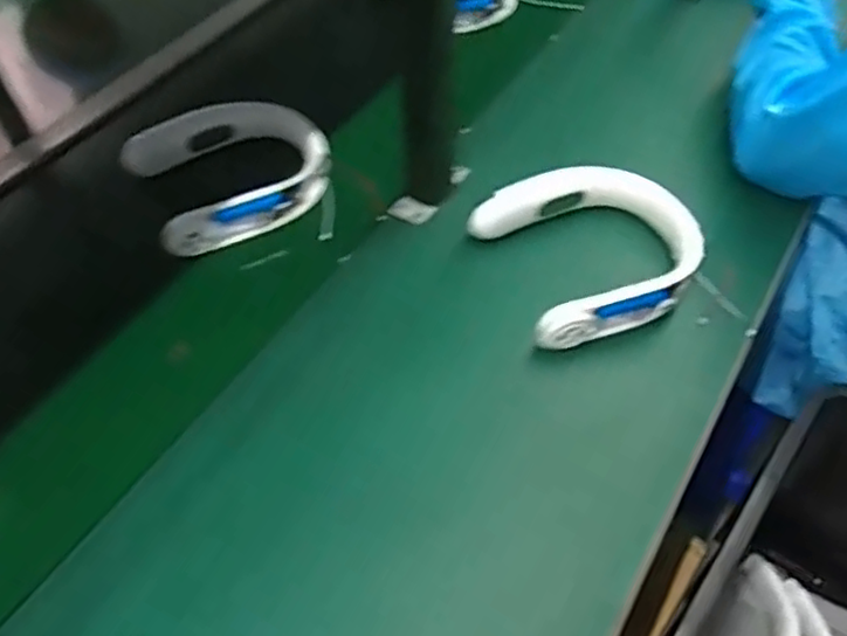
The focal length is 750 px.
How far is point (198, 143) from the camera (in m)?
0.83
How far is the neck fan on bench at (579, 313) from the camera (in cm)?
76.9
